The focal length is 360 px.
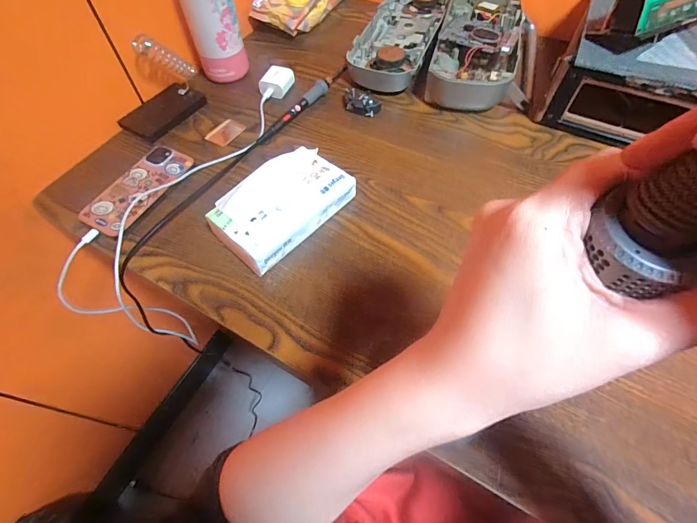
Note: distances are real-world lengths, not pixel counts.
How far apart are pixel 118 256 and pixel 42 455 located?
638 millimetres

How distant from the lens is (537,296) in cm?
12.7

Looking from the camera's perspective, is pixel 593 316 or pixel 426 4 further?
pixel 426 4

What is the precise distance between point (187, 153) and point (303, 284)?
0.25 m

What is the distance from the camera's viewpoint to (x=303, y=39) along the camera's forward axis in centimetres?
61.7

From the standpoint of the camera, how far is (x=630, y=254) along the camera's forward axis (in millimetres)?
114

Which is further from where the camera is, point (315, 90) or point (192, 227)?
point (315, 90)

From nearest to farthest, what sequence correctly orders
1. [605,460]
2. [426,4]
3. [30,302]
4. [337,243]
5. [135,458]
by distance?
[605,460] < [337,243] < [30,302] < [426,4] < [135,458]

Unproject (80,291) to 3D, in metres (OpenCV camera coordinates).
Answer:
(-0.451, 0.048, 0.580)

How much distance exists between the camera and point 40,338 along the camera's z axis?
608 mm

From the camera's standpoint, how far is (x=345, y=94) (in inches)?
20.53

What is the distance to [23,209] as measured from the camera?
0.43 metres

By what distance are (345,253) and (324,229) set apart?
1.59 inches

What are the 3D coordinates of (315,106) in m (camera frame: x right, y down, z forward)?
(-0.050, -0.233, 0.524)

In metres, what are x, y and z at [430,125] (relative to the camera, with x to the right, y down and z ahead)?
(0.114, -0.194, 0.507)

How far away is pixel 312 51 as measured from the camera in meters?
0.61

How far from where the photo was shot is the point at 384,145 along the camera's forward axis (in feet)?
1.60

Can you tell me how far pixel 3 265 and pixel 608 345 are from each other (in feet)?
2.04

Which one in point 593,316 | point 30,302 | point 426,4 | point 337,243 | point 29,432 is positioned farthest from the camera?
point 29,432

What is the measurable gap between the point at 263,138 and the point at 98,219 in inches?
8.96

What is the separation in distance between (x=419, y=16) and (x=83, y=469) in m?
1.17

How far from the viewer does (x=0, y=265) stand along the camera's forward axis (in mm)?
438

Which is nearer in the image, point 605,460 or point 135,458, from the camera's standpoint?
point 605,460
